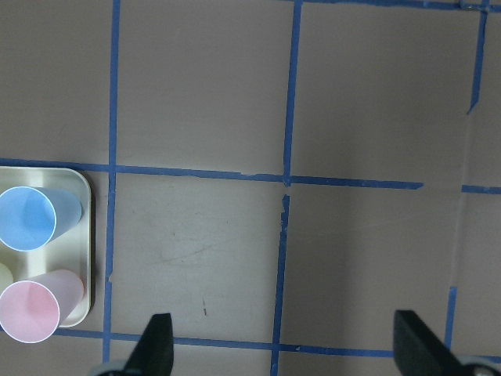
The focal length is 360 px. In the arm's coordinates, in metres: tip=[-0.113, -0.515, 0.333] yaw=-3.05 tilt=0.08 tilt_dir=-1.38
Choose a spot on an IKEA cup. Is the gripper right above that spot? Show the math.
IKEA cup: at (37, 215)
Spot straight below the gripper: (266, 222)
Offset right in the picture ≈ -0.305 m
Offset up in the picture ≈ 0.018 m
Picture right, in the arm's axes = (cos(yaw), sin(yaw)) = (cos(-3.05), sin(-3.05)) = (-0.996, -0.091)
Picture up, in the arm's axes = (-sin(yaw), cos(yaw)) = (0.091, -0.996)
Move = offset right × picture right + offset up × picture up = -0.305 × (-0.996, -0.091) + 0.018 × (0.091, -0.996) = (0.305, 0.010) m
Target = tip + move = (-0.113, -0.515) + (0.305, 0.010) = (0.192, -0.505) m
Distance to move = √(0.305² + 0.010²) = 0.305 m
Lined up (within 0.02 m)? 0.305 ≥ 0.02, so no
